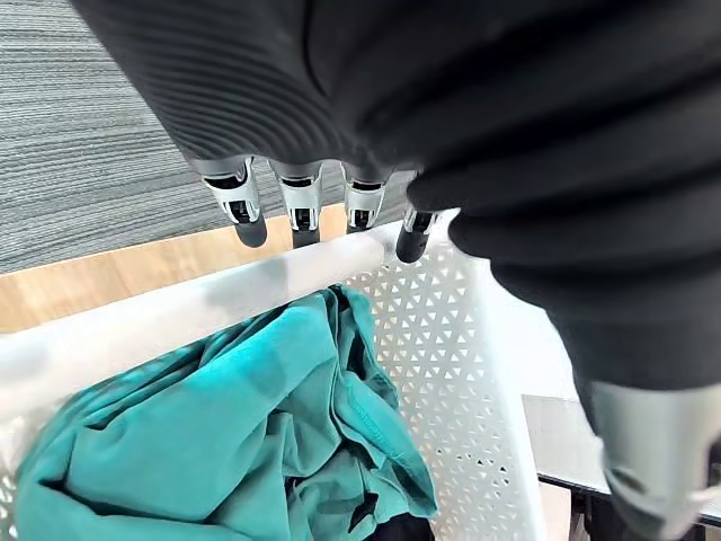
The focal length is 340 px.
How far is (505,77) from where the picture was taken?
0.05m

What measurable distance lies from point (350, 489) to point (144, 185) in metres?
0.63

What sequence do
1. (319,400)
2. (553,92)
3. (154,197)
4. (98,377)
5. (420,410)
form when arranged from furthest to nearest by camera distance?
(154,197) > (420,410) > (319,400) > (98,377) > (553,92)

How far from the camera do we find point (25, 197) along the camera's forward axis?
1.650 ft

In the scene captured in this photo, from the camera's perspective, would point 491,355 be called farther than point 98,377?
Yes

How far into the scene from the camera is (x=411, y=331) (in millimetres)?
243

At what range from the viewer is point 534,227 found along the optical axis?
0.187 ft

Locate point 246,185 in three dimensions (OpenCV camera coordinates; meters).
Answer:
(-0.043, -0.034, 0.118)

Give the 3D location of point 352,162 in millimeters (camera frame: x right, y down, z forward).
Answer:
(-5, -30, 85)

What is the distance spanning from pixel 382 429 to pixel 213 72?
0.751 feet

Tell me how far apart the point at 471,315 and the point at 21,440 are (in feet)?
0.77

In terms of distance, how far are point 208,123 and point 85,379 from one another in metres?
0.09

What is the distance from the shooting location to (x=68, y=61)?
21.36 inches

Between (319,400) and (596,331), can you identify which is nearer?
(596,331)

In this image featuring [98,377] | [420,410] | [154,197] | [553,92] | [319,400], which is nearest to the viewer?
[553,92]

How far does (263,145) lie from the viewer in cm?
8.0

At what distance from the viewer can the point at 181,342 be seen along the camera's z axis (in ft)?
0.39

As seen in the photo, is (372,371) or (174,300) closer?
(174,300)

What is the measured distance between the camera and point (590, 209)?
51mm

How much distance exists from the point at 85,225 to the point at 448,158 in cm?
68.6

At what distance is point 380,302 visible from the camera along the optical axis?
25.0cm

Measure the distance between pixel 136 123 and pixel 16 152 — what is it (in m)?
0.18

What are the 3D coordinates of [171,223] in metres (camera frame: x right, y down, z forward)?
(-0.370, -0.110, 0.633)
